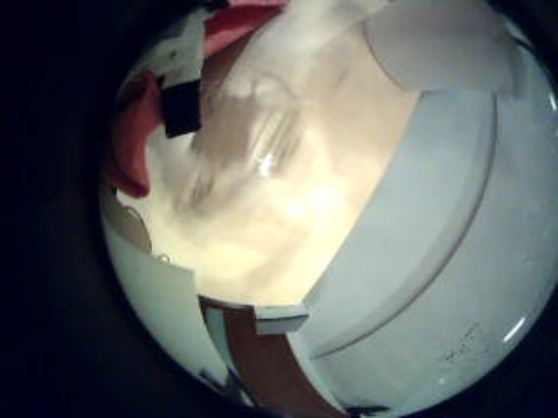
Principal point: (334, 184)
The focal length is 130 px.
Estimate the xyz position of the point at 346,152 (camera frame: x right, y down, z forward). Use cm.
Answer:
(1.6, -4.5, 18.1)

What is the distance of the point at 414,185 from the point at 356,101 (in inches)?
22.63

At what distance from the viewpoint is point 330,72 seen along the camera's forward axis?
13.2cm

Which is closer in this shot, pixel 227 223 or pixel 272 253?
pixel 227 223

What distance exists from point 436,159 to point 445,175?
0.305ft

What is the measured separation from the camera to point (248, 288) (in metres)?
0.179

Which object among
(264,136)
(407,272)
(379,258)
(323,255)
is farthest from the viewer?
(379,258)

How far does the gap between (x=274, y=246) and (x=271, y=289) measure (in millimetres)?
132

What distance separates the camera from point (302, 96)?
131 millimetres

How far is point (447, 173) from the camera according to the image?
0.474 m

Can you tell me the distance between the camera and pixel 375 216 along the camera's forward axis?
2.327 feet

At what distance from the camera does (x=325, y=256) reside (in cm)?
23.6

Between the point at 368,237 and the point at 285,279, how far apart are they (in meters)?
0.577

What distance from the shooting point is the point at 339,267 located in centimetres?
77.9

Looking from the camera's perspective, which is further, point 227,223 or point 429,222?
point 429,222

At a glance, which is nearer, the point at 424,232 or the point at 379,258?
the point at 424,232

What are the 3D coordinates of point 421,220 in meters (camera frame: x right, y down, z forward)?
(0.391, 0.164, 0.514)

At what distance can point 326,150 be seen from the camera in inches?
6.59

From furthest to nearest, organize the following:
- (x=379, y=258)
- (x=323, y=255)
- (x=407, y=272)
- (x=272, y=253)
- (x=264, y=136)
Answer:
1. (x=379, y=258)
2. (x=407, y=272)
3. (x=323, y=255)
4. (x=272, y=253)
5. (x=264, y=136)

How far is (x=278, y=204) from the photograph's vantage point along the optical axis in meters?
0.161

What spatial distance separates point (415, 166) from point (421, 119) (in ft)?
1.022

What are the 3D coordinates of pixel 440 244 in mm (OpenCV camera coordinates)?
(435, 250, 413)

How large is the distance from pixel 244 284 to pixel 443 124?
3.177 feet
